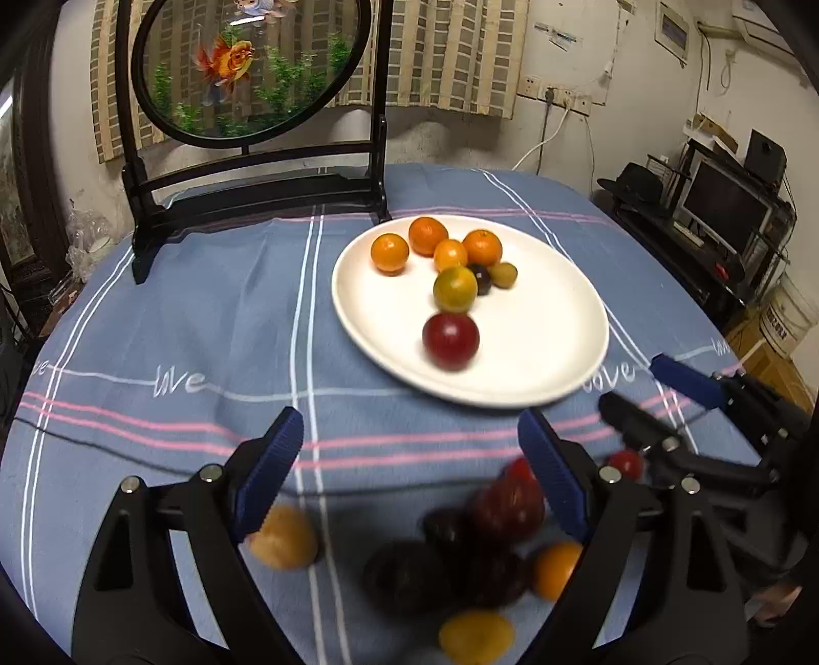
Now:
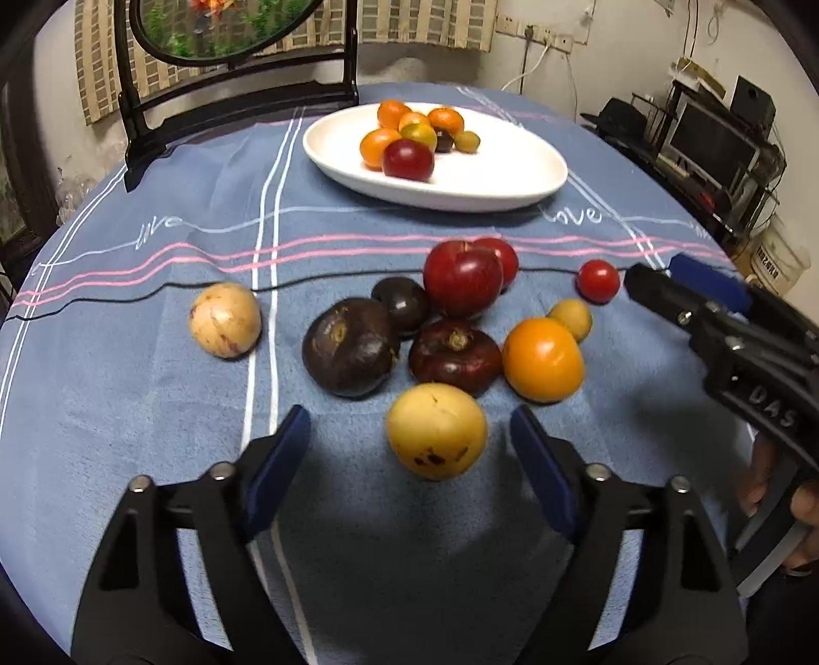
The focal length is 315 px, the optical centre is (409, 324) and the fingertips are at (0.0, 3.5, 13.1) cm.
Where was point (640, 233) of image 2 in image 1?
[666, 387]
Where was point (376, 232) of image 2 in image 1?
[419, 430]
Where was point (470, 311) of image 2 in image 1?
[510, 541]
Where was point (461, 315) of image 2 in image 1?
[502, 545]
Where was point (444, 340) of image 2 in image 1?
[487, 571]
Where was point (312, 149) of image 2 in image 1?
[344, 309]
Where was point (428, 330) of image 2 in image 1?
[474, 562]
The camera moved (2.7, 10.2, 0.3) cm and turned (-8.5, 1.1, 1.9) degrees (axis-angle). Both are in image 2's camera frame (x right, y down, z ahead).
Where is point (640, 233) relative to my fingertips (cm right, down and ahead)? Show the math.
Same point in image 1: (666, 387)
Lens distortion: too large to triangulate
Depth by eye ≈ 22.8 cm
Right of the camera ≈ 21.7 cm
Down from the camera ≈ -8.6 cm
From the fingertips = (right, down, depth) - fingertips = (21.7, -8.6, 22.8) - (0.0, 3.5, 13.1) = (21.7, -12.1, 9.7) cm
Would the fingertips close on that exact spot? no
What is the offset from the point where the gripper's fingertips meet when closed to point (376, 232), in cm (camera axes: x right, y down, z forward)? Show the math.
Same point in image 1: (419, 430)
Lens distortion: small
Without the rotation = (419, 430) rotated by (8.5, -1.1, -1.9) degrees = (415, 380)
Shift in y = 380 - 232 = 148 px
Pixels from centre = 380 - 324 = 56 px
Depth = (focal length * move down - pixels from centre * move ahead) / shift = (315 * 10.2 - 56 * 0.3) / 148 = (3213 - 16.8) / 148 = 3196.2 / 148 = 21.6 cm
Right of the camera ≈ -2.3 cm
Down from the camera ≈ -6.5 cm
From the fingertips = (right, down, depth) - fingertips = (-2.3, -6.5, 21.6) - (0.0, 3.5, 13.1) = (-2.3, -10.0, 8.5) cm
Would the fingertips close on that exact spot? no
